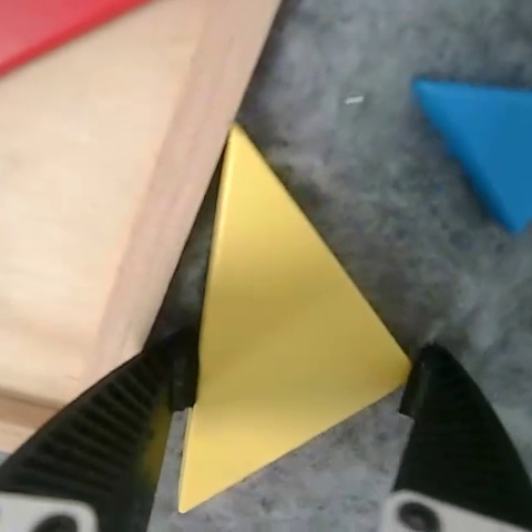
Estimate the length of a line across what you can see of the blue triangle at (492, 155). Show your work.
Actual size ≈ 2.3 cm
Opposite edges: (488, 208), (498, 88)
Size in the image = √((498 - 488)² + (208 - 88)²) = 120 px
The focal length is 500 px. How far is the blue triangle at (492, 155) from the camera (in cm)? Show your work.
Depth = focal length · actual size / size in the image = 500 · 2.3 / 120 = 9.6 cm
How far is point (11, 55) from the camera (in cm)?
8.7
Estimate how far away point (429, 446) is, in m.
0.088
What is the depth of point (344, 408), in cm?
11.7
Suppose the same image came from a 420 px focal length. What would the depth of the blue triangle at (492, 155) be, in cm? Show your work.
Depth = focal length · actual size / size in the image = 420 · 2.3 / 120 = 8.0 cm
